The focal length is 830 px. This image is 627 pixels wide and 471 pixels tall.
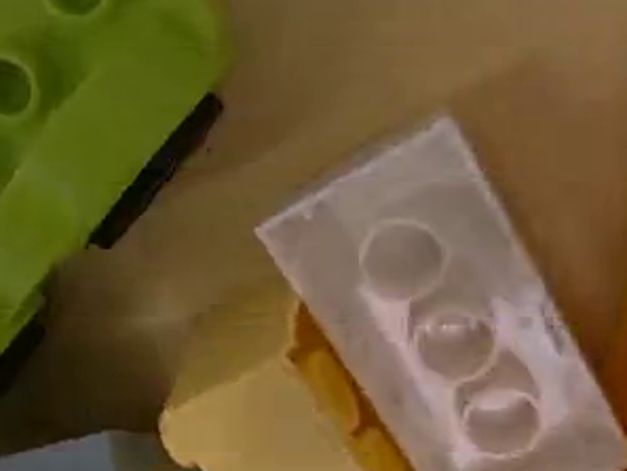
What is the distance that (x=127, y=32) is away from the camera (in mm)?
102

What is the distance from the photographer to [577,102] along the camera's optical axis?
0.408ft

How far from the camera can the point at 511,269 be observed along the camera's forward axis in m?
0.12

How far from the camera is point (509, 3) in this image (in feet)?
0.39

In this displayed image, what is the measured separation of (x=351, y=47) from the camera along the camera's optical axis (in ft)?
0.41

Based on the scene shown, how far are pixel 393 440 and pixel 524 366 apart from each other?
0.02 meters

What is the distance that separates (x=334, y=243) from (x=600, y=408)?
4.9 cm

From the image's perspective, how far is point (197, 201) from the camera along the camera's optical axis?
0.440 ft

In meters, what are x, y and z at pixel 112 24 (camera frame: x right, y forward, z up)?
(-0.025, 0.102, 0.026)

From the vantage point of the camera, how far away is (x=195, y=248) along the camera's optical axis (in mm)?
137

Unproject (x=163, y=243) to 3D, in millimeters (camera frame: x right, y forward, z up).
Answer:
(-25, 137, -1)

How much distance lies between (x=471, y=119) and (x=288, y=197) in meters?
0.03

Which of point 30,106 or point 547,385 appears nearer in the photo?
point 30,106

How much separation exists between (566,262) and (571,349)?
17mm

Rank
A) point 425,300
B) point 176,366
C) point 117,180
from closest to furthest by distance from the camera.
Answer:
point 117,180, point 425,300, point 176,366

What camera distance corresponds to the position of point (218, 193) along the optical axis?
0.13 m

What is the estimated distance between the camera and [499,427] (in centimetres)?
12.9

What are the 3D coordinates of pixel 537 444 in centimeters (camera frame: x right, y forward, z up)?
(3.5, 12.9, -3.3)

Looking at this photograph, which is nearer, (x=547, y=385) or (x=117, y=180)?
(x=117, y=180)

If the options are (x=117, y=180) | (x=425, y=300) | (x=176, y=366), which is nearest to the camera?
(x=117, y=180)

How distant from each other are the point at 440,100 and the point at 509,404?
0.05m

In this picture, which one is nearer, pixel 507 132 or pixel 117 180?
pixel 117 180
